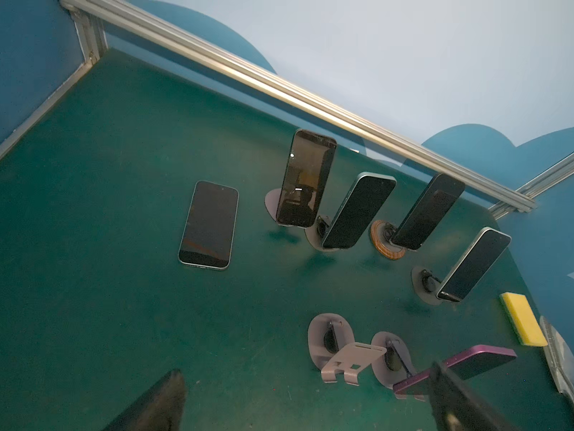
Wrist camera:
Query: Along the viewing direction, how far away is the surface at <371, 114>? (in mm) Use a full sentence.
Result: The surface at <371, 114> appears at a camera distance of 607 millimetres.
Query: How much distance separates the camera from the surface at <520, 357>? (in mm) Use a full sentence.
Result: Measured from the camera, the surface at <520, 357> is 465 millimetres away.
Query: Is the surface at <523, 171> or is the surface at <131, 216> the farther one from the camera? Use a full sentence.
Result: Ranking the surface at <523, 171> and the surface at <131, 216> by depth, the farther comes out as the surface at <523, 171>.
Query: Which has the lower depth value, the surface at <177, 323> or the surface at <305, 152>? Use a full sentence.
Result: From the camera's viewpoint, the closer of the surface at <177, 323> and the surface at <305, 152> is the surface at <177, 323>.
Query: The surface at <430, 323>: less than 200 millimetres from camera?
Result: No.
